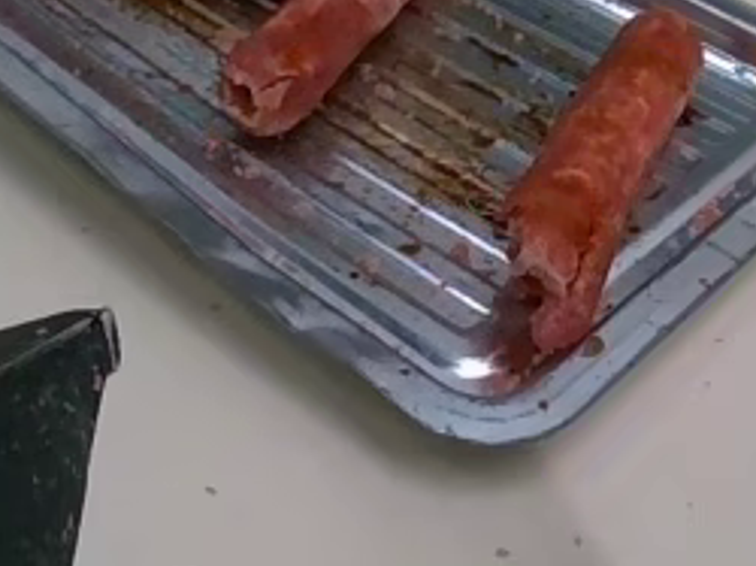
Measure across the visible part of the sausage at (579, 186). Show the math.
Real span ≈ 1.8 cm
Edge pixels: (530, 165), (633, 209)
Apparent span = √((633 − 530)² + (209 − 165)²) = 112 px
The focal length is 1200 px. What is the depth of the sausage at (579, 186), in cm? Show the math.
Depth = focal length × real span ÷ apparent span = 1200 × 1.8 ÷ 112 = 19.3 cm
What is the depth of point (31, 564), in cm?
8.4
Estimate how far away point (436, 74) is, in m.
0.23
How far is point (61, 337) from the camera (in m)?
0.09
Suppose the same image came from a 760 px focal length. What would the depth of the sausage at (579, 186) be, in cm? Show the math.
Depth = focal length × real span ÷ apparent span = 760 × 1.8 ÷ 112 = 12.2 cm
